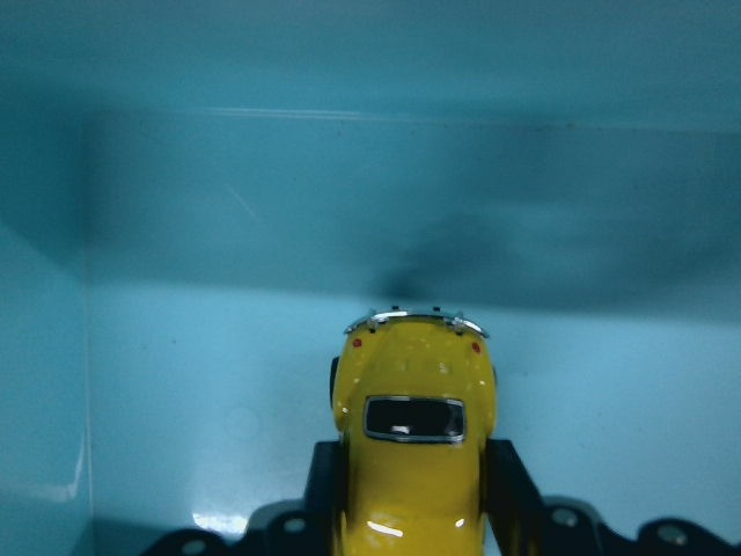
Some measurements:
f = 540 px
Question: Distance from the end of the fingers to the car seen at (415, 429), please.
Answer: 0.032m.

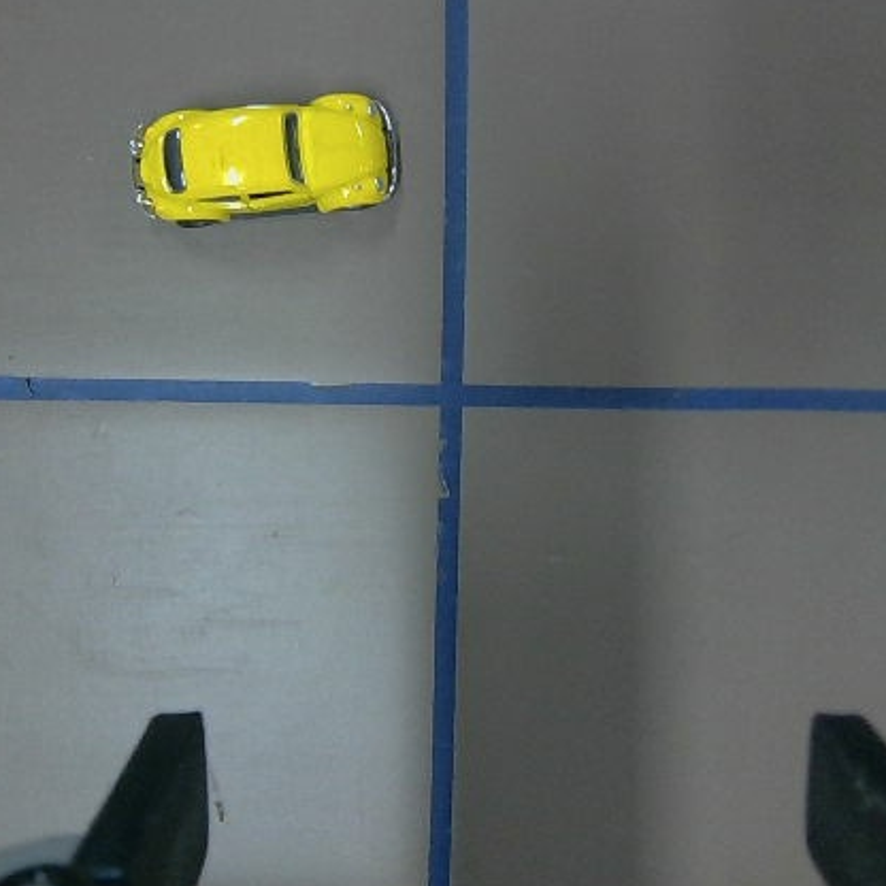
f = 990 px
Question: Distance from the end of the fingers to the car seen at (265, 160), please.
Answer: 0.297m.

